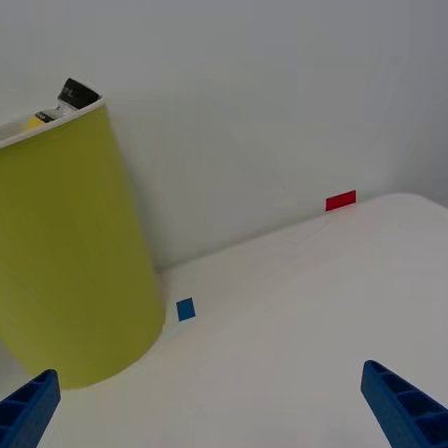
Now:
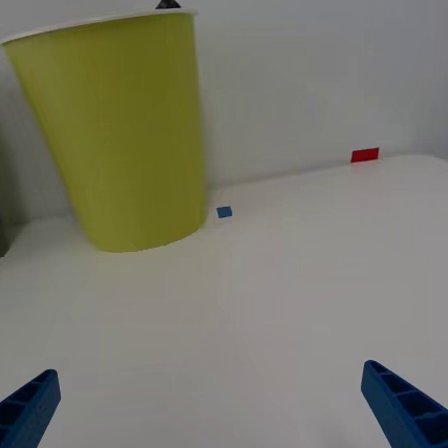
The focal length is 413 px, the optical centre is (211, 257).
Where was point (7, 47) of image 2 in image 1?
out of view
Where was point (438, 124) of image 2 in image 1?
[418, 155]
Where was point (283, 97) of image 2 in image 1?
[237, 156]
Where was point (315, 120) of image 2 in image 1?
[278, 174]
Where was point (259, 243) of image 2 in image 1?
[226, 368]
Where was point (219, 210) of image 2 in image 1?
[179, 306]
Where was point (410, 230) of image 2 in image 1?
[406, 334]
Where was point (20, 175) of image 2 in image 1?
out of view
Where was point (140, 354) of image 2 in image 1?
out of view
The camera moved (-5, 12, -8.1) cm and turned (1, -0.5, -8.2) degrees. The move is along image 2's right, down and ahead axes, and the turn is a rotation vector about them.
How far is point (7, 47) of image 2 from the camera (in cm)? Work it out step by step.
In image 1: out of view, so can't triangulate
Depth by eye ≈ 38.6 cm
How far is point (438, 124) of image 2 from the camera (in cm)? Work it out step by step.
In image 1: (418, 155)
Lens distortion: small
Corrected for the turn = (418, 155) rotated by (-1, 0.5, 8.2) degrees = (434, 193)
Shift in y = 193 - 124 = 69 px
Pixels from centre = 193 - 257 = -64 px
Depth = (focal length · move down - pixels from centre · move ahead) / shift = (413 · 12 - (-64) · (-8.1)) / 69 = (4956 - 518.4) / 69 = 4437.6 / 69 = 64.3 cm
